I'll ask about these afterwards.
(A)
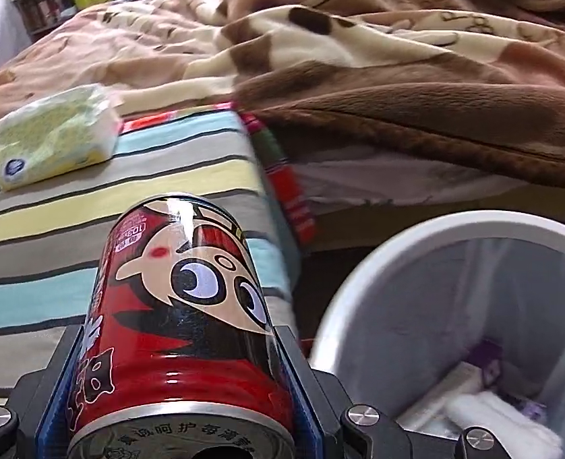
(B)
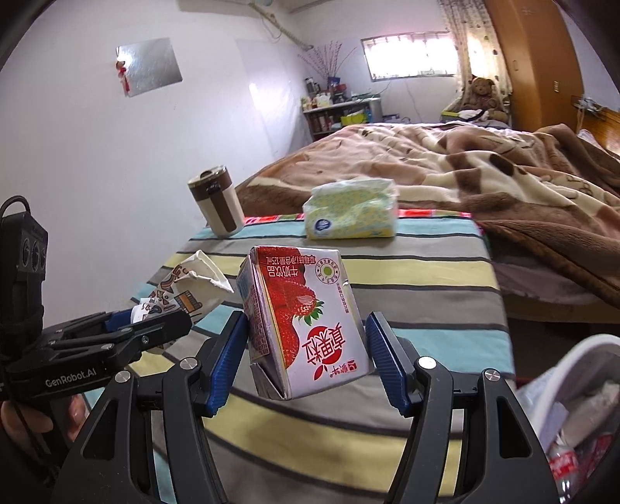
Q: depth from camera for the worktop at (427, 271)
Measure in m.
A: 0.249
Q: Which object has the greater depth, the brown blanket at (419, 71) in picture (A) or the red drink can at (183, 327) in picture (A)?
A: brown blanket
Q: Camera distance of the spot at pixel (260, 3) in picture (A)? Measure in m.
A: 0.767
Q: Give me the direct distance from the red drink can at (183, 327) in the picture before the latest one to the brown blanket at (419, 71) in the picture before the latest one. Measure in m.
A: 0.612
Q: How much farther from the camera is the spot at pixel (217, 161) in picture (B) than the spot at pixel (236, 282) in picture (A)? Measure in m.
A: 1.301
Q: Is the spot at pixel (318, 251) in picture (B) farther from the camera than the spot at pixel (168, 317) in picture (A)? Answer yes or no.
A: yes
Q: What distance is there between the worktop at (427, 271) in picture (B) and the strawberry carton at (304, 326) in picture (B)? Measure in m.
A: 0.202
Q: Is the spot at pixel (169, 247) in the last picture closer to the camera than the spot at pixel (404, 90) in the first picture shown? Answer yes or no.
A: no
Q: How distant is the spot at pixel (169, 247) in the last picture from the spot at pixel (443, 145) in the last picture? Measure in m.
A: 1.413
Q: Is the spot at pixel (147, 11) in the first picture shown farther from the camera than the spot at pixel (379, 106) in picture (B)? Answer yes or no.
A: no
